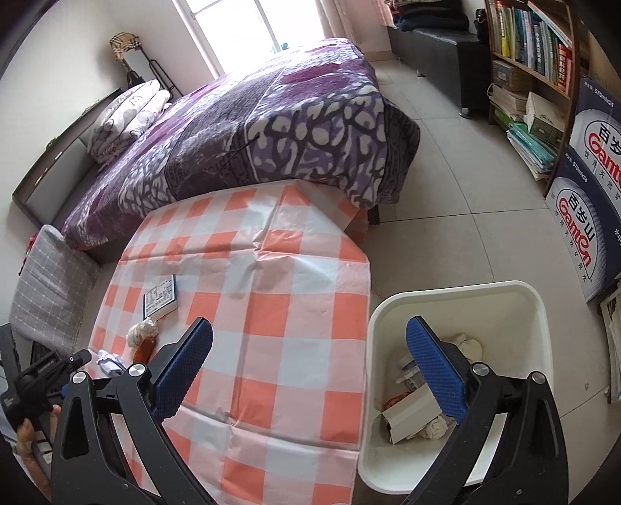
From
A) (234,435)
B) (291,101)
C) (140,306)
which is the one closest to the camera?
(234,435)

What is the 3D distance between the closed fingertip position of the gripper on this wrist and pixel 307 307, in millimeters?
153

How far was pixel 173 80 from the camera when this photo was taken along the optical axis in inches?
71.94

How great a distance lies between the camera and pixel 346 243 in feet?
1.15

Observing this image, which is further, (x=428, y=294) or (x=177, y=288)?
(x=177, y=288)

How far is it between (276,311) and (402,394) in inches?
11.34

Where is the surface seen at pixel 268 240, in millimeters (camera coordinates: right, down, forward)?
(-64, -20, 358)

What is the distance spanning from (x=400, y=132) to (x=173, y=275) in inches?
20.19

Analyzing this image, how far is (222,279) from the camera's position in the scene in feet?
1.13

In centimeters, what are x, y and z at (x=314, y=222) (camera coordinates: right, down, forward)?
(0.7, -4.9, 37.4)

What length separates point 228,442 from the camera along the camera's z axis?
20.9 centimetres

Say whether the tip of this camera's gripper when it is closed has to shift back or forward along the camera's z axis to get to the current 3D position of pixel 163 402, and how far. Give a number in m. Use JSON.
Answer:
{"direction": "back", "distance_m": 0.070}

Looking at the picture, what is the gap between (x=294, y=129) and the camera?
418mm

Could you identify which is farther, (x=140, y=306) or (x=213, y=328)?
(x=140, y=306)

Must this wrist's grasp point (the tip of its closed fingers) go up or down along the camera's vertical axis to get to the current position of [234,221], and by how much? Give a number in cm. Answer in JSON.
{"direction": "up", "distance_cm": 9.4}

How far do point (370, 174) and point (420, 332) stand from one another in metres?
0.38

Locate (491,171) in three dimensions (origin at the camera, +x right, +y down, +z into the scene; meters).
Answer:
(0.629, -0.287, 0.617)

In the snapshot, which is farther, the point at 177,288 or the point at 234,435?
the point at 177,288

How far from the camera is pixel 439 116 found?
86.9 cm

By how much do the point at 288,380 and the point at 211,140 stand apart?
0.51 m

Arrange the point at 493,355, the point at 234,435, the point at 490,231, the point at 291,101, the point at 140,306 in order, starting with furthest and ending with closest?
the point at 490,231
the point at 291,101
the point at 140,306
the point at 493,355
the point at 234,435

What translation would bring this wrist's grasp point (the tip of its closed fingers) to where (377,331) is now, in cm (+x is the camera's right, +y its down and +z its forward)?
(7.3, 4.8, 11.8)

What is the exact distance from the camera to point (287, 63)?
800mm

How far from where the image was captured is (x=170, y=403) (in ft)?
0.21

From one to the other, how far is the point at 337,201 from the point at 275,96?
0.32 meters

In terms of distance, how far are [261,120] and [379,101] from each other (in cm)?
24.3

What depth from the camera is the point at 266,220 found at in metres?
0.39
